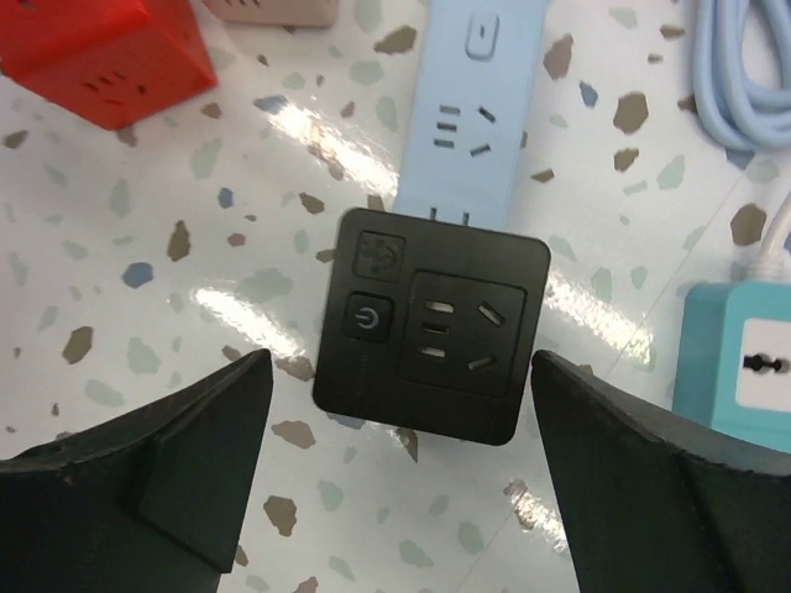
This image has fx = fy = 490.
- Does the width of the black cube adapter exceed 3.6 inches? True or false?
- false
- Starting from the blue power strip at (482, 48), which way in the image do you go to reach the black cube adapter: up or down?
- down
